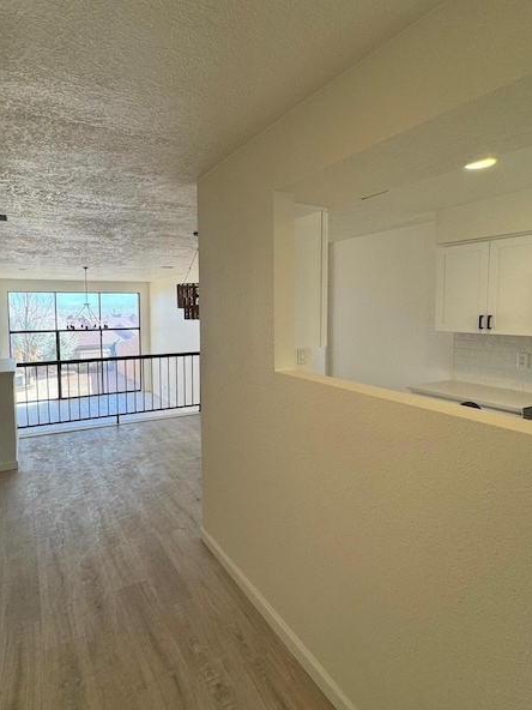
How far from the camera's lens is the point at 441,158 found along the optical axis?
5.12 feet

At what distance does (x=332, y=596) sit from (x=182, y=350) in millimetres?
8046

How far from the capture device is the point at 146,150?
6.72 feet

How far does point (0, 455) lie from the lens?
3997 mm

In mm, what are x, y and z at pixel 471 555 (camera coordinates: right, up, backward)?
(577, -571, -1235)

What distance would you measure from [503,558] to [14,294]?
10.7 meters

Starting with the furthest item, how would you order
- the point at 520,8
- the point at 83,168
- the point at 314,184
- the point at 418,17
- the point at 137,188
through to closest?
the point at 137,188, the point at 83,168, the point at 314,184, the point at 418,17, the point at 520,8

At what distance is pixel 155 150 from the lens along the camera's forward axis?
6.74 feet

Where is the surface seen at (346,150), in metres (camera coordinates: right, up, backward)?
(0.29, 0.76, -1.48)

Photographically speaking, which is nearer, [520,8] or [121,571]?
[520,8]

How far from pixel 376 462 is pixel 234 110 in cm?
154

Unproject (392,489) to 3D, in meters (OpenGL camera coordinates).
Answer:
(0.42, -0.46, -1.45)

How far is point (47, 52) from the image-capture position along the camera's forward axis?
122cm

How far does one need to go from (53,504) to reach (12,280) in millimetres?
7809

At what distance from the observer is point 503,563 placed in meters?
1.16

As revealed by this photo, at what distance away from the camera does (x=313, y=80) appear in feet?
4.88

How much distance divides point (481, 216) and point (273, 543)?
9.69 feet

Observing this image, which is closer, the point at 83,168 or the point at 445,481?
the point at 445,481

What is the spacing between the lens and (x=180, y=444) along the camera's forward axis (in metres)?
4.87

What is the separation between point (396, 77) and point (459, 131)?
0.26 metres

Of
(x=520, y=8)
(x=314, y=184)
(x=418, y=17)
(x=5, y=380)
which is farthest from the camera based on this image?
(x=5, y=380)

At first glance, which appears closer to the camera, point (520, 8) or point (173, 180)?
point (520, 8)

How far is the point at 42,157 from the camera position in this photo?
208 cm
